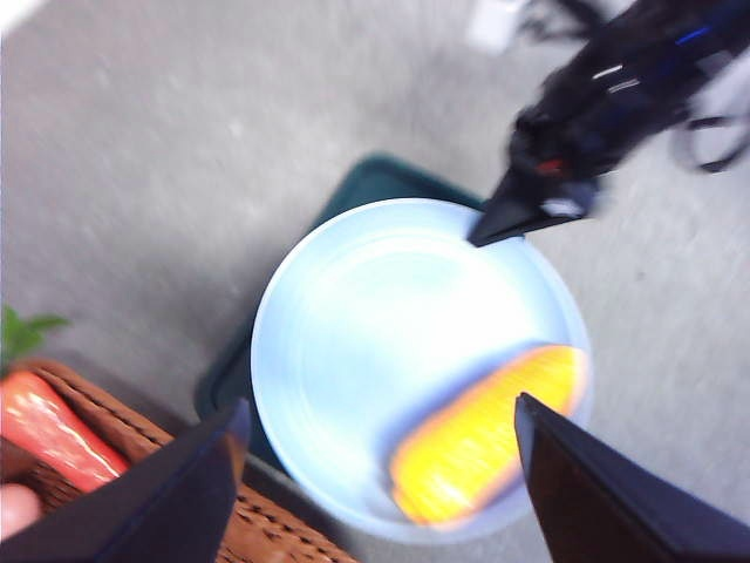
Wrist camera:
Q1. how much sideways and how much vertical for the gripper to target the carrot located at (47, 421)
A rough figure will do.
A1. Left: 8 in; down: 5 in.

Q2. how far is the plate located at (387, 305) away from the gripper tips
A rough figure will do.
A2. 8 in.

Q3. Forward distance along the gripper's pointing direction, fingertips to the carrot located at (47, 421)? A rough figure will do.
A3. 7 in.

